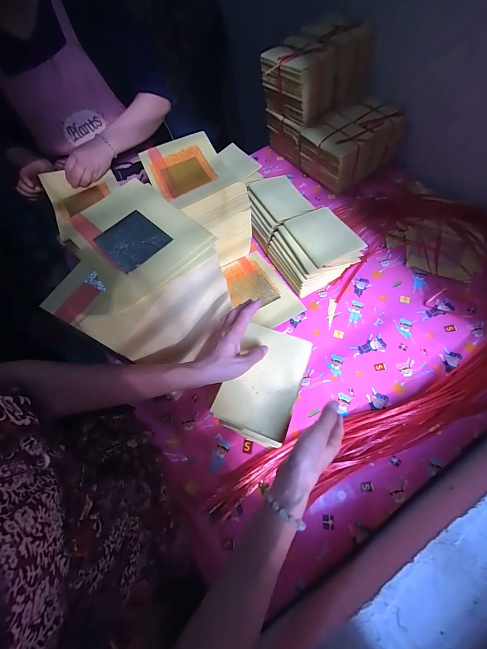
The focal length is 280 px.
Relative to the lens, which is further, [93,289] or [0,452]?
[93,289]

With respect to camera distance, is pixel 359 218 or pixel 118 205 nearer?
pixel 118 205

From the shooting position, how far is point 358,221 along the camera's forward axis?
2.411ft

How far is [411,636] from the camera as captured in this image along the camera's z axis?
0.314 meters

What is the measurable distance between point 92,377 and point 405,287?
0.664m

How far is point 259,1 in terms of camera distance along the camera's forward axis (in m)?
0.582

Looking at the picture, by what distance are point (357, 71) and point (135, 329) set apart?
88.0 centimetres

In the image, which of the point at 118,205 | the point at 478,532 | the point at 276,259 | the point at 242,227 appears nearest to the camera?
the point at 478,532

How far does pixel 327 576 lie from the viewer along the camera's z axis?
1.465 ft

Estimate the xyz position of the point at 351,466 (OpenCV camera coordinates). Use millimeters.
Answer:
(192, 253, 499)

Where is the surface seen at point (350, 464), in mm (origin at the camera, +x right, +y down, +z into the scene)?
(189, 248, 496)

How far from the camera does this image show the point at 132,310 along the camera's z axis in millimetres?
381

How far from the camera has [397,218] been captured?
2.374 ft

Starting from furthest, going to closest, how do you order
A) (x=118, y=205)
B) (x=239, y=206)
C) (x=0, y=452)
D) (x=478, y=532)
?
(x=239, y=206)
(x=118, y=205)
(x=478, y=532)
(x=0, y=452)

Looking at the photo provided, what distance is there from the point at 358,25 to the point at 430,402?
877 millimetres

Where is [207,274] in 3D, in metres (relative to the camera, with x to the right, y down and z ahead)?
(-0.062, -0.087, 0.486)

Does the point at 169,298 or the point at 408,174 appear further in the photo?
the point at 408,174

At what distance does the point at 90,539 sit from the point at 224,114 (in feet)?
4.895

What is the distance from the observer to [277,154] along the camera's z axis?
3.023 ft

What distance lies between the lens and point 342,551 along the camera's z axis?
46.0 centimetres

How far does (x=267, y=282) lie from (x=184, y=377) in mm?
407

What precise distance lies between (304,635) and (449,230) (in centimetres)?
82.9

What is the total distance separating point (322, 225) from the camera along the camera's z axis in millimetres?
648
